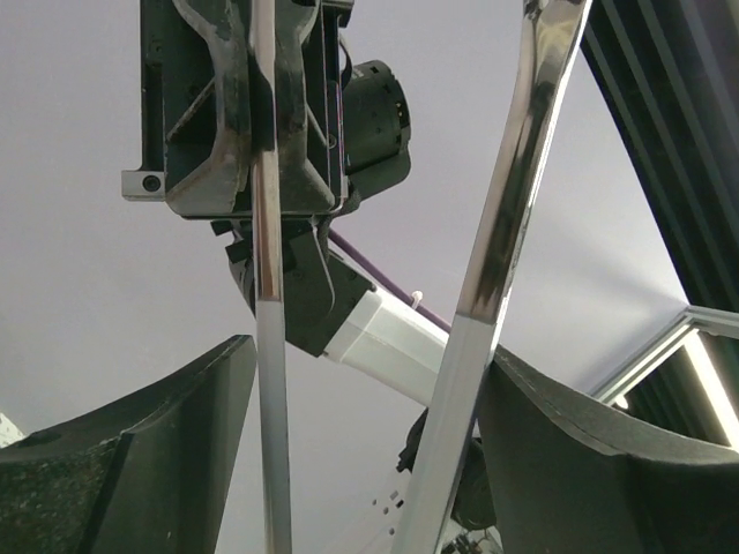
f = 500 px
### How much distance separates the camera from the spot at (37, 344) (centimeters)?
63.3 cm

### What's the distance from my viewpoint to the spot at (718, 417) (centimeters)?
281.4 cm

### From the camera's point of view, is the spot at (161, 421) or the spot at (318, 416) farther away?
the spot at (318, 416)

### Estimate the camera's range to the spot at (422, 65). In centimeters, please.
71.3 cm

### Quick one: depth of the spot at (691, 30) (centimeters)?
191.5 cm

### The spot at (91, 188) — depth (centimeters)?
63.4 cm

### Measure the spot at (161, 421) to the spot at (37, 344), straight line. In centimeters, please.
67.8 cm

### how far is the spot at (691, 30) from the spot at (718, 417) in real life
In centimeters, please.
212.1 cm

